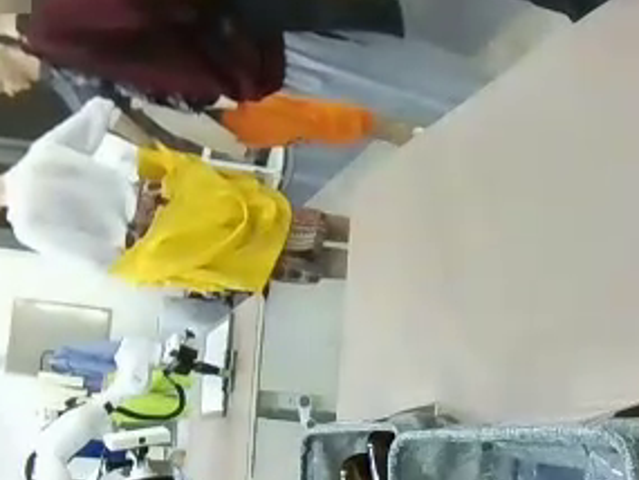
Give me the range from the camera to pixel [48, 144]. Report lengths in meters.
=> 2.509m
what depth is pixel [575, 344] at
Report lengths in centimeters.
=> 59.5cm
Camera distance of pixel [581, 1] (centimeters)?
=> 68.9cm
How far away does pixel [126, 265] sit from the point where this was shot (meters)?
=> 2.458m
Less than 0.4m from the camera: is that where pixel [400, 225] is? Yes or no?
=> no
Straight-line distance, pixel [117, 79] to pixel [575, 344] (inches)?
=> 68.5in
